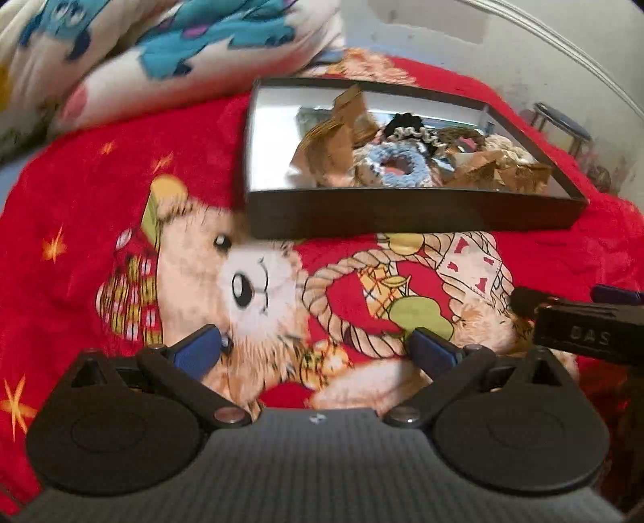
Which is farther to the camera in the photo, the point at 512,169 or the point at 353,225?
the point at 512,169

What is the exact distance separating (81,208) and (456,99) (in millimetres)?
429

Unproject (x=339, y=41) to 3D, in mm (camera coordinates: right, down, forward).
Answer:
(40, -405, 462)

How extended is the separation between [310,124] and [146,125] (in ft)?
0.60

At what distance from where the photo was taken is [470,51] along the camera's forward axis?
2.997ft

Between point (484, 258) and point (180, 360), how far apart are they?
0.640 feet

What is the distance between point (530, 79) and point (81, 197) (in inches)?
65.32

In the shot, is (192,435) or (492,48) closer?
(192,435)

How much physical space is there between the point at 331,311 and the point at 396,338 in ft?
0.12

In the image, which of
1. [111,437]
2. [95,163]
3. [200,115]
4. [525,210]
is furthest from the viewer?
[200,115]

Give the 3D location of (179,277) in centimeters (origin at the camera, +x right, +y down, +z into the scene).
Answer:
(-7.9, 1.3, 15.8)

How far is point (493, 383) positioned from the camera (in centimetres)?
7.9

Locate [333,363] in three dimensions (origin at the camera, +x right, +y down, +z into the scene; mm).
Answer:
(7, 52, 136)

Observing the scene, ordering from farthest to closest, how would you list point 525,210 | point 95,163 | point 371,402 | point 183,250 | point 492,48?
point 492,48, point 95,163, point 525,210, point 183,250, point 371,402

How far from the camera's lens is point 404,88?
1.024 feet

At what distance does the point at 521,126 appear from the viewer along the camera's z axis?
1.396 feet

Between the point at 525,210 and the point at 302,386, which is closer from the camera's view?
the point at 302,386

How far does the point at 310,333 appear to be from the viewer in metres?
0.15

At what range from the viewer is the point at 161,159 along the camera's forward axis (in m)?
0.23

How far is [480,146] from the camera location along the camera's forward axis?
0.27 meters

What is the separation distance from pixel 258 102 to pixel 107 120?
0.19 metres

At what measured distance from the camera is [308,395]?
0.12 meters

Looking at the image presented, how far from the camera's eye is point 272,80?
0.29 metres
